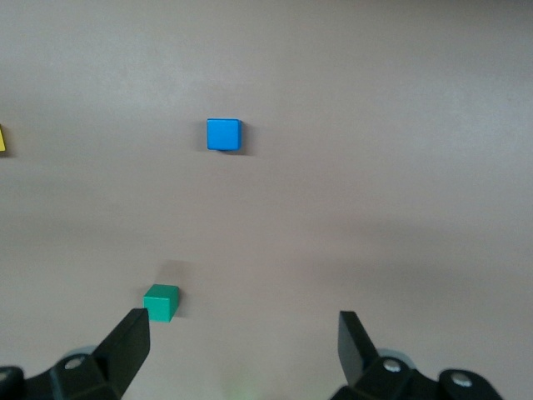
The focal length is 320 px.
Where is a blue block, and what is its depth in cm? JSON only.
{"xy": [222, 131], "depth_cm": 51.8}
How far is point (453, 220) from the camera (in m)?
0.582
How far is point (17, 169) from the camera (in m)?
0.587
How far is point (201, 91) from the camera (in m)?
0.549
